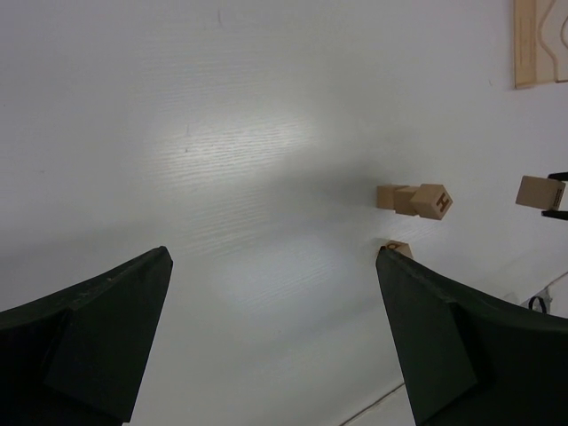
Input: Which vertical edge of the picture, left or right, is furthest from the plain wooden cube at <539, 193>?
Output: Left.
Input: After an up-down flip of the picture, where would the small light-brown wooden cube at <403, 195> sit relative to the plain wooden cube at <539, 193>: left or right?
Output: Left.
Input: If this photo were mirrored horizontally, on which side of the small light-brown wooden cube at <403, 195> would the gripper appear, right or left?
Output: Right.
